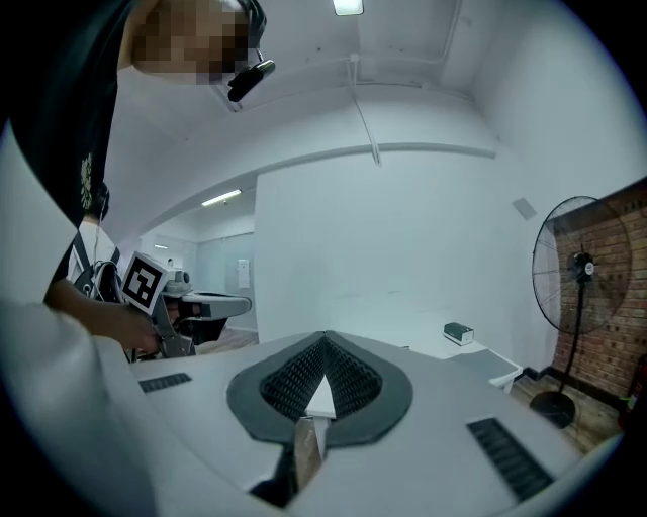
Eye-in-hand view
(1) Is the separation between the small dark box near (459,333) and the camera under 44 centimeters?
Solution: no
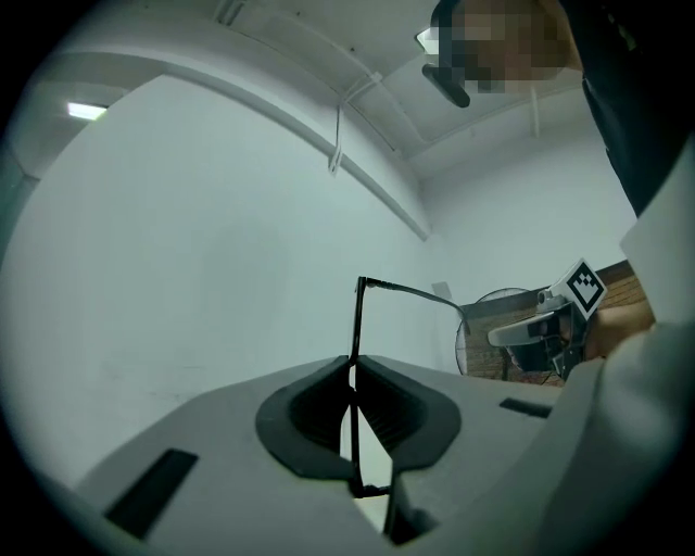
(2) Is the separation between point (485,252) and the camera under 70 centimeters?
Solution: no
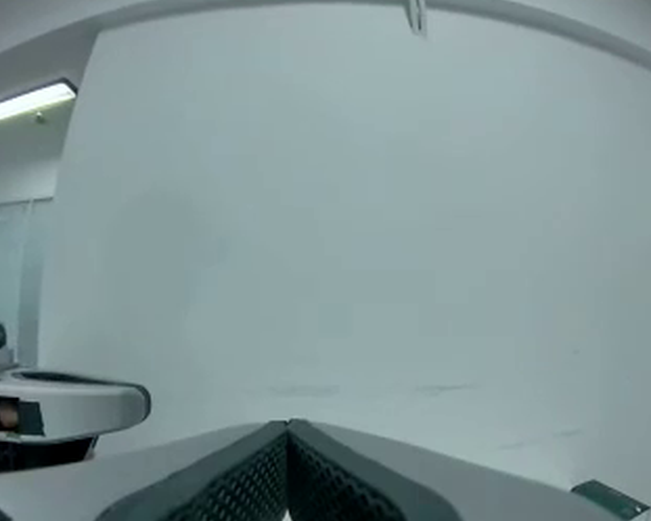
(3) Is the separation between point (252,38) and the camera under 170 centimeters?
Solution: yes
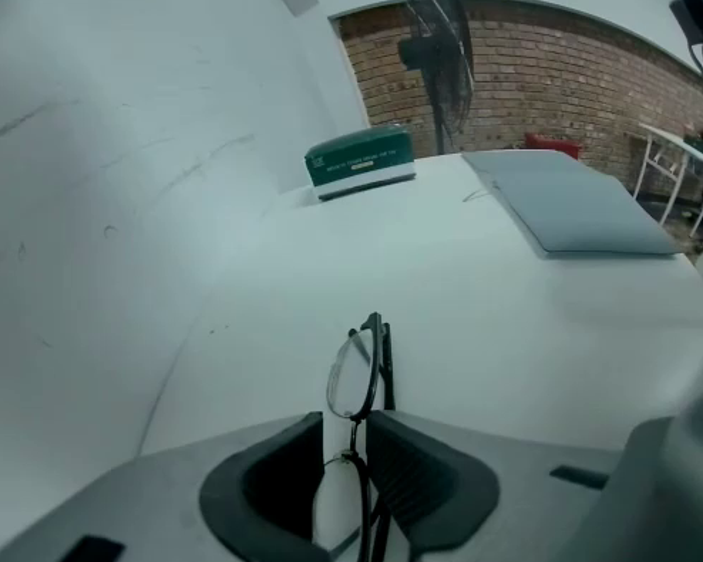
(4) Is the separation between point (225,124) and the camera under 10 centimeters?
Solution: no
